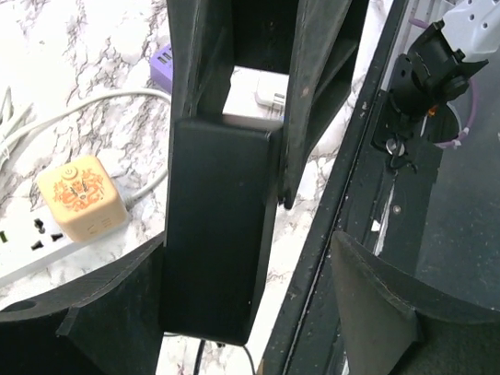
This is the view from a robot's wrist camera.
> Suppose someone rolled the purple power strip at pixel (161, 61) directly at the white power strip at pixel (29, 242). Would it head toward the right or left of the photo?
Left.
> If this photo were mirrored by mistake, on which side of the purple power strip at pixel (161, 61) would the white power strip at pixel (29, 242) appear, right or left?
Right.
